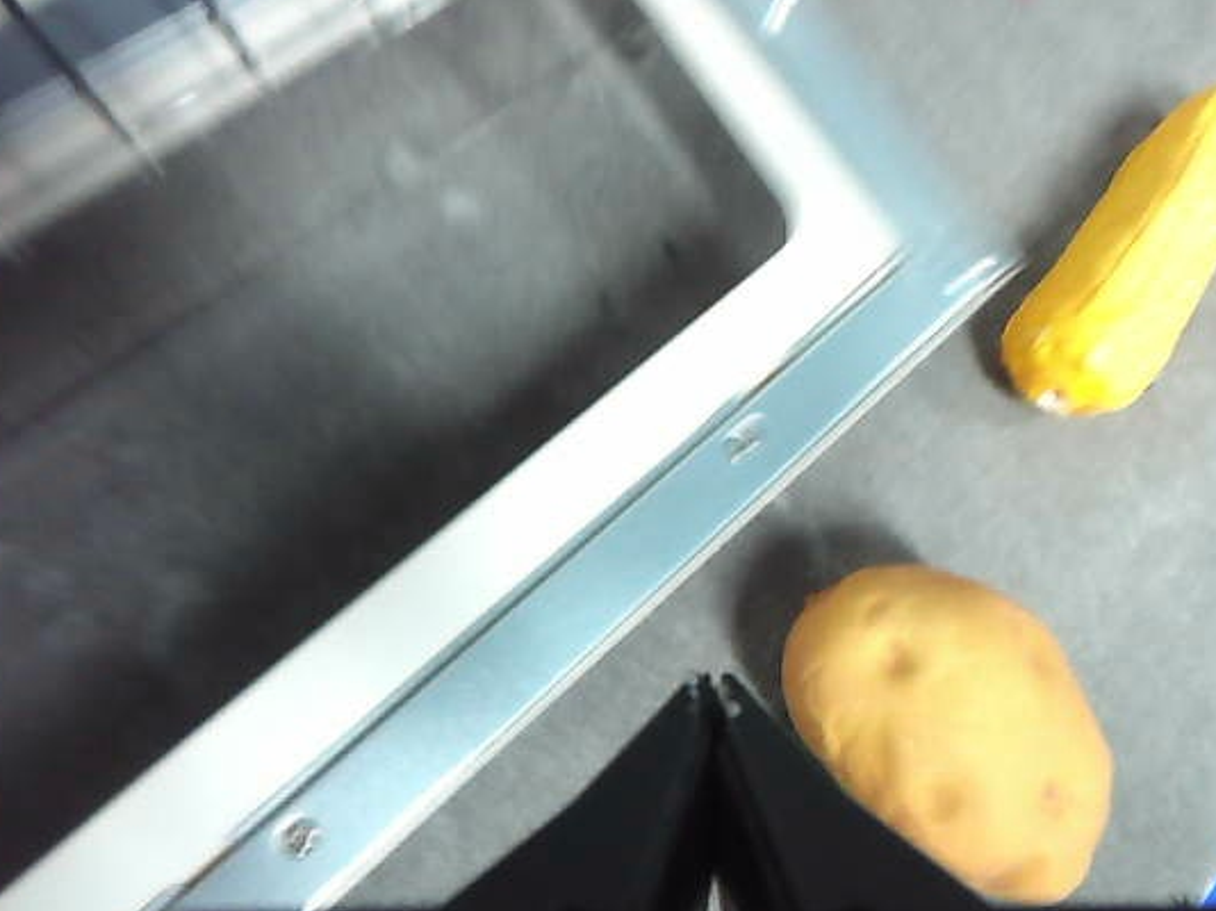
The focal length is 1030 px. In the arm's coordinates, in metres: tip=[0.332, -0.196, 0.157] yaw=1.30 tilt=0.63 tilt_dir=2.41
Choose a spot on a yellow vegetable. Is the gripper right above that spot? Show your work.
Yellow vegetable: at (1096, 329)
Spot straight below the gripper: (537, 727)
Gap right in the picture ≈ 0.147 m
Gap up in the picture ≈ 0.108 m
Picture right, in the arm's axes = (cos(yaw), sin(yaw)) = (cos(1.30), sin(1.30)) = (0.267, 0.964)
Picture up, in the arm's axes = (-sin(yaw), cos(yaw)) = (-0.964, 0.267)
Move = gap right × picture right + gap up × picture up = 0.147 × (0.267, 0.964) + 0.108 × (-0.964, 0.267) = (-0.065, 0.171) m
New position = tip + move = (0.332, -0.196) + (-0.065, 0.171) = (0.267, -0.025) m
Distance to move = √((-0.065)² + 0.171²) = 0.183 m
Lined up (within 0.02 m)? 0.183 ≥ 0.02, so no
